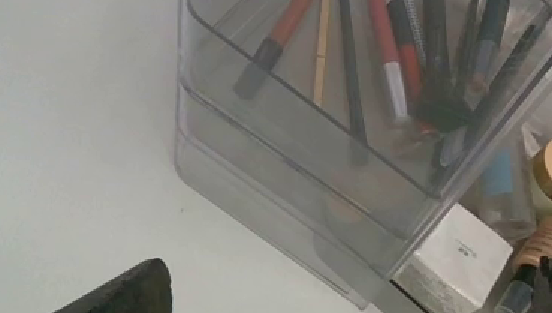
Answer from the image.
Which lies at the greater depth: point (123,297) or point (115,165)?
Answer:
The farther one is point (115,165).
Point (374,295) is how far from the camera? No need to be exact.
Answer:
Point (374,295) sits about 42 centimetres away.
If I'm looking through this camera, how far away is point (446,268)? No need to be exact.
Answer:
Depth: 41 centimetres.
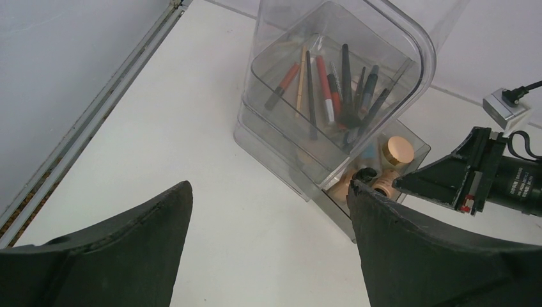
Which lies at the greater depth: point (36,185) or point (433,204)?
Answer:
The farther one is point (433,204).
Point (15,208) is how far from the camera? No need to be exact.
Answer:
Point (15,208) sits about 40 centimetres away.
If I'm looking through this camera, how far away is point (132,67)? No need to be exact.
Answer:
Depth: 55 centimetres.
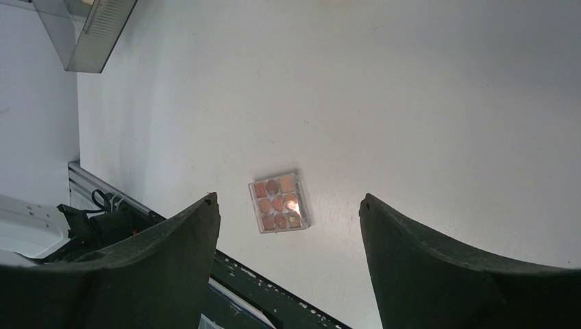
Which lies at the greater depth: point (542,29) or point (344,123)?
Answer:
The farther one is point (344,123).
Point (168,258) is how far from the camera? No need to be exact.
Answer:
Point (168,258) sits about 9 centimetres away.
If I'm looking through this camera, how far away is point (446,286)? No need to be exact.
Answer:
Depth: 7 centimetres.
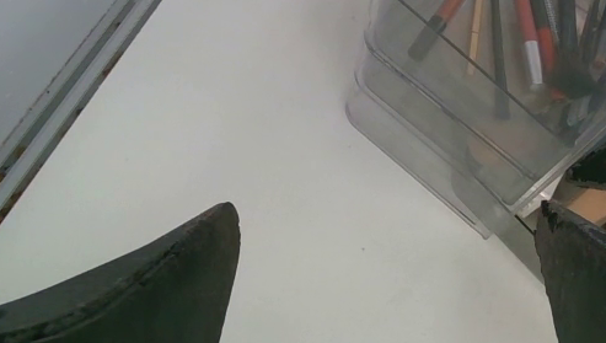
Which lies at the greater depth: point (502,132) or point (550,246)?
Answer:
The farther one is point (502,132).
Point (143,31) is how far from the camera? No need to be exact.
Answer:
Point (143,31) sits about 51 centimetres away.
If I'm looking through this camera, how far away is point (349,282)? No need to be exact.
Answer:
Depth: 42 centimetres.
